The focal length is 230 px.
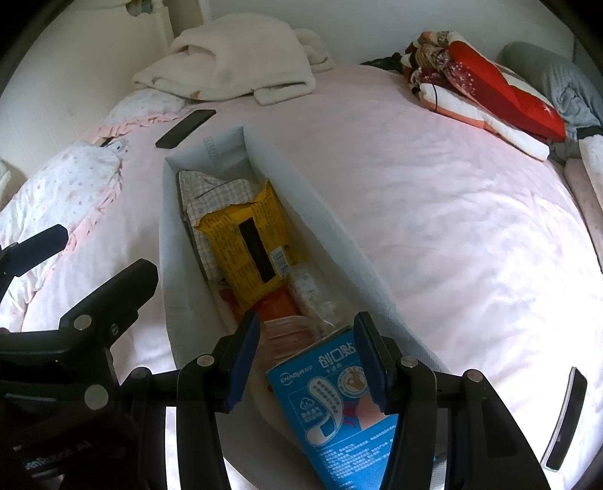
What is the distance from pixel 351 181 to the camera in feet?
0.98

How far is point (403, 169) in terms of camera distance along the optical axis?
313mm

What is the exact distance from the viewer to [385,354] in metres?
0.08

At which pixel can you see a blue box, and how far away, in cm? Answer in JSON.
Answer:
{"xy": [339, 407], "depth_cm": 10.0}

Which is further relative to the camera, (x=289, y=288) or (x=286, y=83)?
(x=286, y=83)

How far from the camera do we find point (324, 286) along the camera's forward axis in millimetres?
193

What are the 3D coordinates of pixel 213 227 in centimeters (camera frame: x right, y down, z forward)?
(-6.7, -2.1, 15.7)

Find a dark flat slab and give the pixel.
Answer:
(565, 415)

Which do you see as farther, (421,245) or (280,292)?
(421,245)

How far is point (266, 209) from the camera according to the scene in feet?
0.60

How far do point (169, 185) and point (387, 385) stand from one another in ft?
0.74

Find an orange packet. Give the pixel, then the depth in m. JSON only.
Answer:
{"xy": [279, 302], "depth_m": 0.198}

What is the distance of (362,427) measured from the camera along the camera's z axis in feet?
0.30

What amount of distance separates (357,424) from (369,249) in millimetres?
180

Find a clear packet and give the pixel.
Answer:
[313, 294]

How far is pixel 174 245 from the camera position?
0.15 metres

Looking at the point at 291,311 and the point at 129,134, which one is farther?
the point at 129,134

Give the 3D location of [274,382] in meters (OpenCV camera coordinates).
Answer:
(-0.017, 0.067, 0.111)

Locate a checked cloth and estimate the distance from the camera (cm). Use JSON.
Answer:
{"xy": [204, 192], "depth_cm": 19.4}

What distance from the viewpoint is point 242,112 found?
45.6cm

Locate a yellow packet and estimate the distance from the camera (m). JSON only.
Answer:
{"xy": [249, 245], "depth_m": 0.178}

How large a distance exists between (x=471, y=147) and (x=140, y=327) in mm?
649

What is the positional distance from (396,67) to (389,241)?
90.9cm
